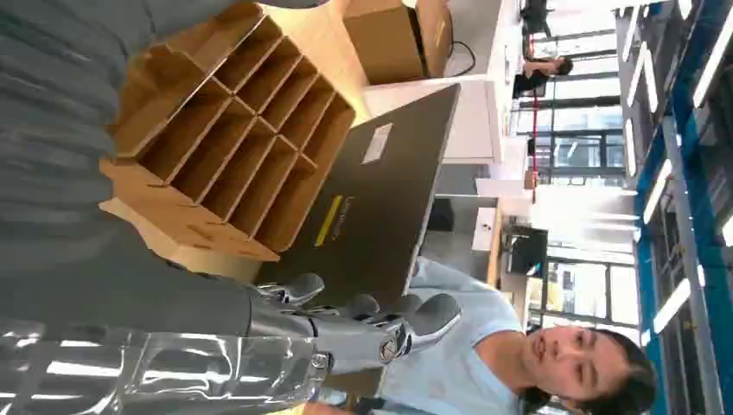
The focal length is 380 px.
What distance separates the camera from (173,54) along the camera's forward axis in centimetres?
28.5

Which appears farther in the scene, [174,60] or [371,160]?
[371,160]

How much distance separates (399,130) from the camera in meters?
0.453

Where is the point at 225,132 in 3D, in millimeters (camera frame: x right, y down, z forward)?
(-124, -67, 325)

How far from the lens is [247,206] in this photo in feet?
1.073

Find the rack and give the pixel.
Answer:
[216,147]

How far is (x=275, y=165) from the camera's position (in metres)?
0.347

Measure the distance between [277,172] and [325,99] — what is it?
102 millimetres

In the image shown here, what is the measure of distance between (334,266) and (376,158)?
0.145m

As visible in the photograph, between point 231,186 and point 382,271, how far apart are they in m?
0.149

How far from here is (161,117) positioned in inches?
10.96

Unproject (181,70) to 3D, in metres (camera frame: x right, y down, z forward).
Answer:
(-0.149, -0.112, 0.298)

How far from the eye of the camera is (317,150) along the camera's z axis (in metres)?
0.387

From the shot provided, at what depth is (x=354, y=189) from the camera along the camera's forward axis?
43.5 cm

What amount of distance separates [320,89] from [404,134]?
11.1cm

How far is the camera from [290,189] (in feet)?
1.184
